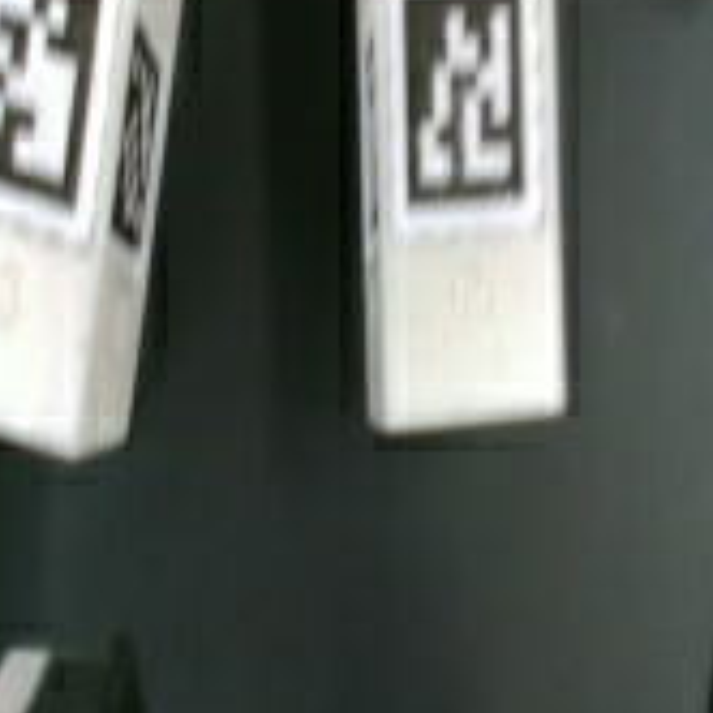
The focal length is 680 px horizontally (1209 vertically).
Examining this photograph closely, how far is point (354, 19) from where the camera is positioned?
0.14 m

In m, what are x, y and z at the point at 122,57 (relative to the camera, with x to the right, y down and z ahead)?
(-0.037, -0.026, 0.108)

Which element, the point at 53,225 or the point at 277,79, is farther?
the point at 277,79

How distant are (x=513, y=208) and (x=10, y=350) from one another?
79mm

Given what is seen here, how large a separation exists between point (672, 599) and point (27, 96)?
0.435 ft

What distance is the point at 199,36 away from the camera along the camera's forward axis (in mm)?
137

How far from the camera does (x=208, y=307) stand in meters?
0.14

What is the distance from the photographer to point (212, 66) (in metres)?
0.14

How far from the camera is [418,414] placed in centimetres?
10.8

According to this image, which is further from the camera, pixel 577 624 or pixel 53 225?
pixel 577 624

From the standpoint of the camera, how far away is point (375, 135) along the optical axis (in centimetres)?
11.2

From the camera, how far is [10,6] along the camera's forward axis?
10.6 cm

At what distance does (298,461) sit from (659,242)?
0.08m

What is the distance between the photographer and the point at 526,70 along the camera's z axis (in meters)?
0.11

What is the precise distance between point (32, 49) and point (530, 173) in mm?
79

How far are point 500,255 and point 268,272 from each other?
0.163 feet

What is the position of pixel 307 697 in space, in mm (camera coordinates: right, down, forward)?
(-10, 38, 137)

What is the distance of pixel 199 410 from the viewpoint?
13.6 cm

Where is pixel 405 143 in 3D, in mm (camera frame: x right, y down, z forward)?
(8, -19, 109)

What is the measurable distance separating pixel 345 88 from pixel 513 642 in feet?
0.24

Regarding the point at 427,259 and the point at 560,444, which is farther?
the point at 560,444
